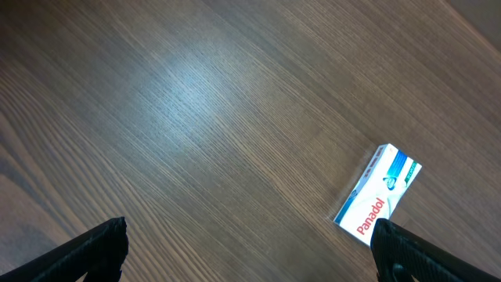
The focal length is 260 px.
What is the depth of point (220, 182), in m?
0.318
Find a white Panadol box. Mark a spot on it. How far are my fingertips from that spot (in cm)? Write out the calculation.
Where the fingertips would meet: at (248, 231), depth: about 9.5 cm
White Panadol box: at (390, 172), depth: about 30.8 cm
Forward = object depth - fingertip depth = 30.8 - 9.5 = 21.3 cm
Right of the fingertips: about 17.1 cm
Down from the fingertips: about 0.5 cm
Straight-line distance = sqrt(forward^2 + right^2 + down^2) = sqrt(21.3^2 + 17.1^2 + 0.5^2) = 27.3 cm
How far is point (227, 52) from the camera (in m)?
0.344
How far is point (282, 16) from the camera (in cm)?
35.8
